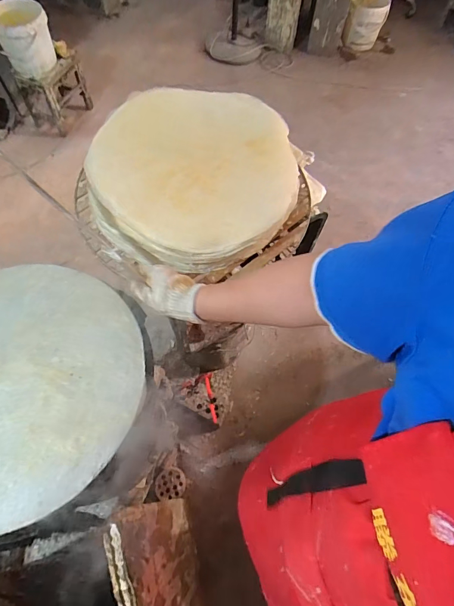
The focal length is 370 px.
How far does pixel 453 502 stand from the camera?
22.5 centimetres

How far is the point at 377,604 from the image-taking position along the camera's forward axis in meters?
0.336

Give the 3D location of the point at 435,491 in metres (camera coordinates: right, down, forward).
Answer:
(0.136, 0.123, 0.239)

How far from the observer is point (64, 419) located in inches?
19.66

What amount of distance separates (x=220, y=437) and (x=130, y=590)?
0.828 metres

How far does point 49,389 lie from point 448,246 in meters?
0.508

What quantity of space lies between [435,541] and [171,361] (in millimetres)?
1252

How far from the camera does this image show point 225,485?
1.260 meters

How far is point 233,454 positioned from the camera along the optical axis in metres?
1.318

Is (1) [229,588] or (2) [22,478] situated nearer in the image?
(2) [22,478]

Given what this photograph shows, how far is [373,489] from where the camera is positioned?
0.296 m

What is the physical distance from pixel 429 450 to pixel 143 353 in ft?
1.327

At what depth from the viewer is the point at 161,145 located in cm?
67.8

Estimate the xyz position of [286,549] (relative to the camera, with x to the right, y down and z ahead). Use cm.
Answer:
(9.2, 38.0, 56.4)

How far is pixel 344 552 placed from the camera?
0.376m

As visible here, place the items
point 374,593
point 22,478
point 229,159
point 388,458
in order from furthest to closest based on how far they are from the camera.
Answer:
1. point 229,159
2. point 22,478
3. point 374,593
4. point 388,458

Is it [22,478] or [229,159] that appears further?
[229,159]

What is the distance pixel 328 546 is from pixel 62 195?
183.3 cm

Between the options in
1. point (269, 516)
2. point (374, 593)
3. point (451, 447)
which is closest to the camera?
point (451, 447)

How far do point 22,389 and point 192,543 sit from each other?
924mm

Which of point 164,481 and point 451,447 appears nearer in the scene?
point 451,447

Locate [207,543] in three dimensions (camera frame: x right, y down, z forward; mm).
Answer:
(-64, 769, 1171)

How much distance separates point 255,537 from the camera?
2.336 feet
